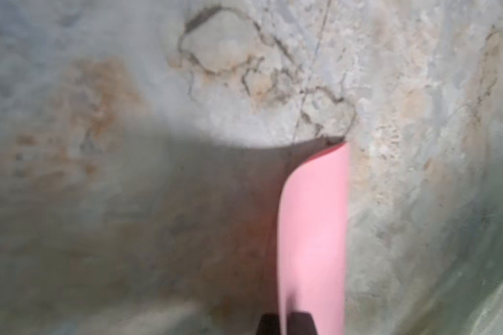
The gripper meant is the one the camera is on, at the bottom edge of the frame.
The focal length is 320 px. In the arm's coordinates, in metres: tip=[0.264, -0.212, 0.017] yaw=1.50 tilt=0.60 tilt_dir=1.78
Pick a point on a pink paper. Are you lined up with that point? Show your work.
Pink paper: at (315, 192)
Spot straight below the gripper: (270, 308)
Gap right in the image: about 0.015 m
Gap up in the image: about 0.035 m
Image right, in the arm's axes = (cos(yaw), sin(yaw)) = (cos(1.50), sin(1.50)) = (0.071, 0.997)
Image up, in the arm's axes = (-sin(yaw), cos(yaw)) = (-0.997, 0.071)
Move = gap right * image right + gap up * image up = 0.015 * (0.071, 0.997) + 0.035 * (-0.997, 0.071) = (-0.034, 0.017) m
Goal = tip + move = (0.264, -0.212) + (-0.034, 0.017) = (0.230, -0.195) m
Distance to move = sqrt((-0.034)^2 + 0.017^2) = 0.038 m
Lined up (within 0.02 m)? 0.038 >= 0.02, so no
